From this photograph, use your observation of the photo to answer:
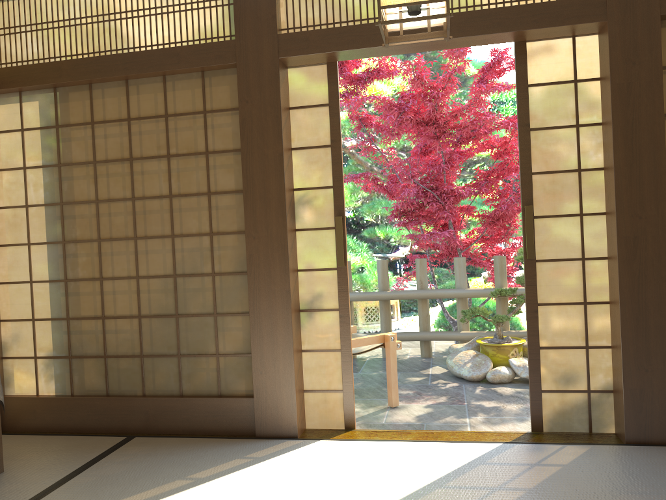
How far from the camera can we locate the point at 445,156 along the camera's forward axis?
6.18 meters

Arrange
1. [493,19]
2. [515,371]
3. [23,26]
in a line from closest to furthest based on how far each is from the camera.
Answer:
1. [493,19]
2. [23,26]
3. [515,371]

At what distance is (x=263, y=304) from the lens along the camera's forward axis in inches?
134

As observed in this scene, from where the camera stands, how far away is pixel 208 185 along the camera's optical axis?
3547 mm

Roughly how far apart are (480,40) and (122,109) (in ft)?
7.27

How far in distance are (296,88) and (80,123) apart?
1.42m

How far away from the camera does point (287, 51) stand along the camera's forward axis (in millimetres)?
3347

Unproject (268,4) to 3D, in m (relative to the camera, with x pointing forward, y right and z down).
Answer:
(3.36, -0.37, -1.43)

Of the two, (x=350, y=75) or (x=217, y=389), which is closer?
(x=217, y=389)

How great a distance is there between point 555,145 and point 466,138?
10.3 feet

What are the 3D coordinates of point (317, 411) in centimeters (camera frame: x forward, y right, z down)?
(357, -9, 100)

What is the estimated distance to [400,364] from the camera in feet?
18.8

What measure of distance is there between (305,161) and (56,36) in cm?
182

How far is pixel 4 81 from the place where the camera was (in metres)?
3.71

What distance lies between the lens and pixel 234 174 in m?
3.52

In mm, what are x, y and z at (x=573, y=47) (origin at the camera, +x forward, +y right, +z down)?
(3234, 1348, -1132)

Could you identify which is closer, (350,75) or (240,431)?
(240,431)

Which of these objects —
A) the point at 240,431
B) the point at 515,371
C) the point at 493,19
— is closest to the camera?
the point at 493,19

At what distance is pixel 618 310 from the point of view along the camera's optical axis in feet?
10.0

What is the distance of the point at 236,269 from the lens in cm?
353

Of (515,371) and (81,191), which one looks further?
(515,371)

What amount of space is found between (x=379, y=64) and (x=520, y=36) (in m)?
3.54

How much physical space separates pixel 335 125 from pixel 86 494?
2.37 m
